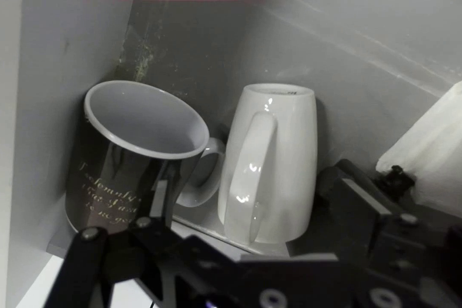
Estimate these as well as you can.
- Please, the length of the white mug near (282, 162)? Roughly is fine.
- roughly 0.11 metres
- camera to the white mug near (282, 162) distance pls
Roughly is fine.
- roughly 0.19 metres
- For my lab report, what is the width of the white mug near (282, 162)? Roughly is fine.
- roughly 0.06 metres
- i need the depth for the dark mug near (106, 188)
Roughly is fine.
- roughly 0.19 metres
